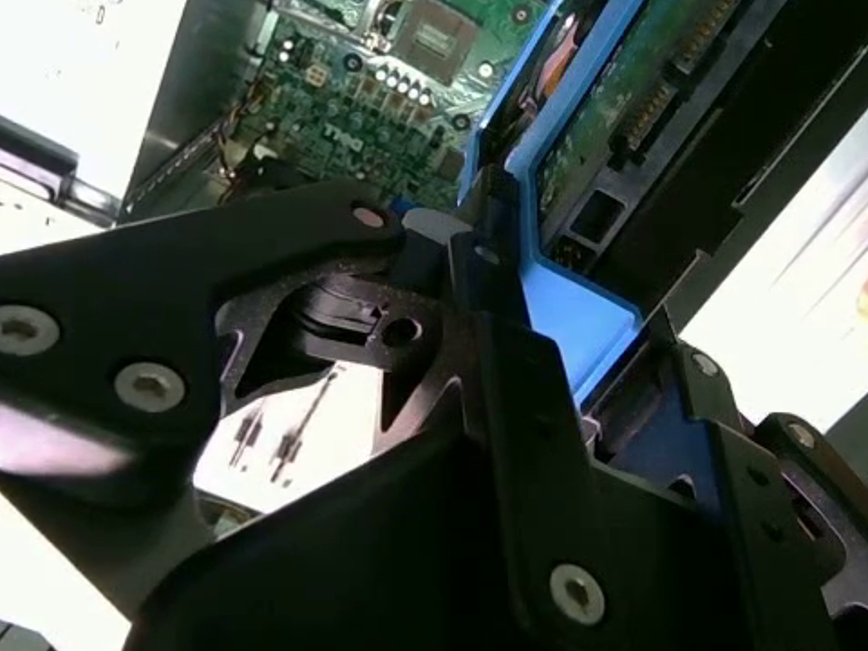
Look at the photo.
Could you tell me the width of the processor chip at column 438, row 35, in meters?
Around 0.042 m.
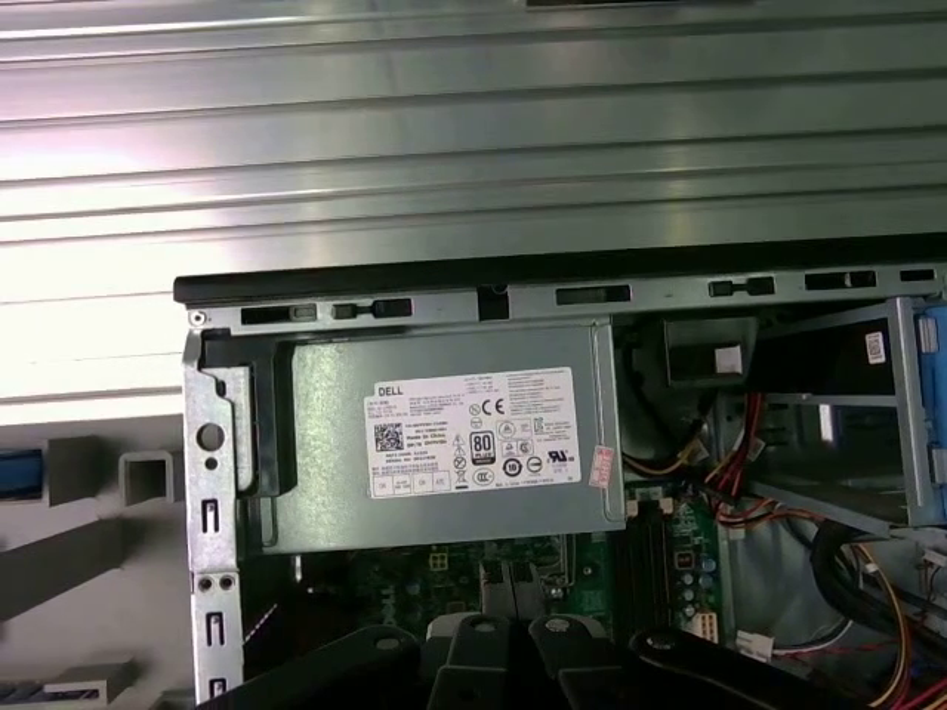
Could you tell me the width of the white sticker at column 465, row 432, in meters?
Around 0.042 m.
